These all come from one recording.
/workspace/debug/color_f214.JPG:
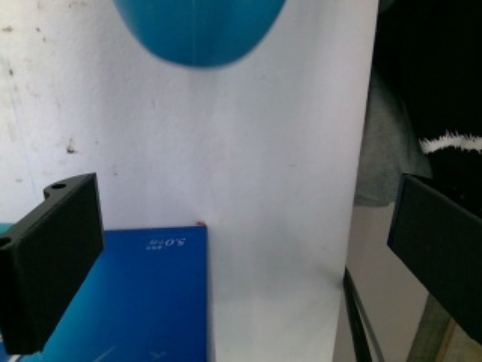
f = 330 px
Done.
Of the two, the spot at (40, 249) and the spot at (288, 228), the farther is the spot at (288, 228).
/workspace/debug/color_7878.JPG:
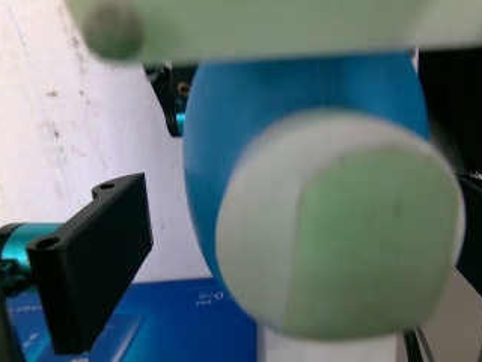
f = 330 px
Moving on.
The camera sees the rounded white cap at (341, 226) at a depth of 6 centimetres.
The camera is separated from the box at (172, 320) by 26 centimetres.
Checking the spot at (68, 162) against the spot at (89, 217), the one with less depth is the spot at (89, 217).
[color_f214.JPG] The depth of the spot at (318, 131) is 29 centimetres.
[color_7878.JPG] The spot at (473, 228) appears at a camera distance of 8 centimetres.
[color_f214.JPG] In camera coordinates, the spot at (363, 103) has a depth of 29 centimetres.
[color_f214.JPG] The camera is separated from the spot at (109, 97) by 26 centimetres.
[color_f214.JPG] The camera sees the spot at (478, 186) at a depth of 39 centimetres.
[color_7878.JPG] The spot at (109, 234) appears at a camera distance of 8 centimetres.
